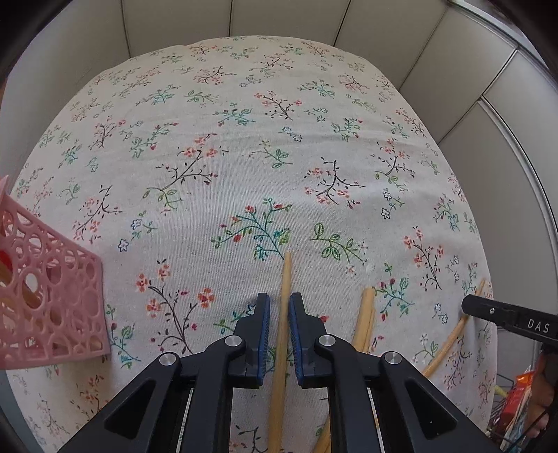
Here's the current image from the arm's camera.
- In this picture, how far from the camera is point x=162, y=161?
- Maybe 15.4 centimeters.
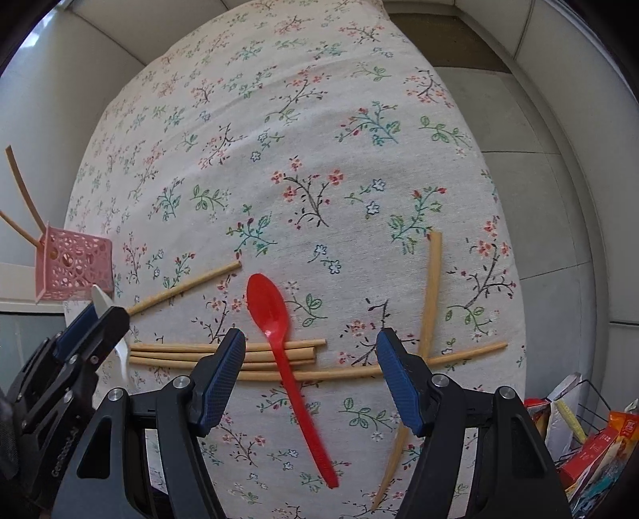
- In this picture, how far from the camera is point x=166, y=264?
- Maybe 20.4 centimeters.
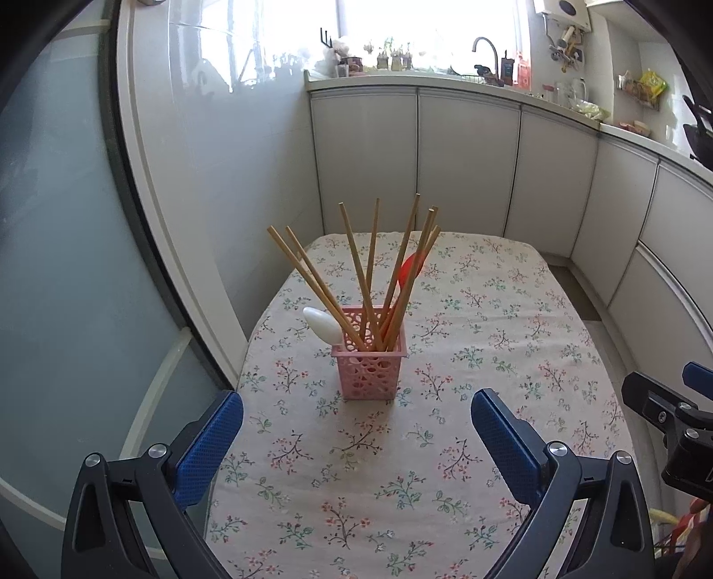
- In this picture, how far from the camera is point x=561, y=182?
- Maybe 82.8 centimeters.
